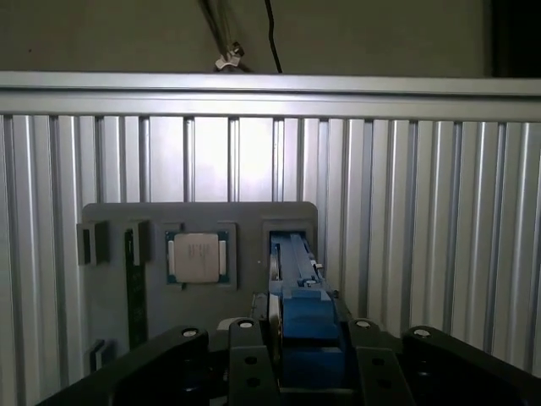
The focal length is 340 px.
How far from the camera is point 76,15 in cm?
106.6

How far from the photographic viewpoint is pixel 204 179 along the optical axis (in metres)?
0.294

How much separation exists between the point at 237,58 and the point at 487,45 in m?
0.841

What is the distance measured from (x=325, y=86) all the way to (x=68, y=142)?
22.9 centimetres

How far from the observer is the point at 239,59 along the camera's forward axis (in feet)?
2.570

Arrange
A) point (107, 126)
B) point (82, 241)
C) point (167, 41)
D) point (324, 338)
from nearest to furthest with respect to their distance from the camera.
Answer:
point (324, 338)
point (82, 241)
point (107, 126)
point (167, 41)

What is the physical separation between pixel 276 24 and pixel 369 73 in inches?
13.09

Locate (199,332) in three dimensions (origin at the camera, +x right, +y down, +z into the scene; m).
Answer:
(-0.023, 0.041, 0.107)

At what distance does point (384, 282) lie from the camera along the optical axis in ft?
1.001

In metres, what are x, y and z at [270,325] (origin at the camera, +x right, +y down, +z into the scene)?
(0.000, 0.047, 0.132)

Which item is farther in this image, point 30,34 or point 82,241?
point 30,34

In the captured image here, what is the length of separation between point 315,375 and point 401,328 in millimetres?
225

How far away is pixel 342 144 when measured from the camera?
29.3cm

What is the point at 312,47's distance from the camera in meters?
1.050

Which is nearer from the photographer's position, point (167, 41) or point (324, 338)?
point (324, 338)

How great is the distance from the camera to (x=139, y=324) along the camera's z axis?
0.284 metres

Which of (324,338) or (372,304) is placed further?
(372,304)

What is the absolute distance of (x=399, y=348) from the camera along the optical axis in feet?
0.359

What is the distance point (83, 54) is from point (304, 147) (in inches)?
43.50

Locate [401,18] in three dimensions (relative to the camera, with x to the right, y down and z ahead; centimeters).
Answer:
(41.6, -60.0, 105.1)

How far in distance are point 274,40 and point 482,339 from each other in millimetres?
1001

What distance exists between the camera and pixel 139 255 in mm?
268

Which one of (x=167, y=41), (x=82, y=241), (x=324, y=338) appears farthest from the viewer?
(x=167, y=41)
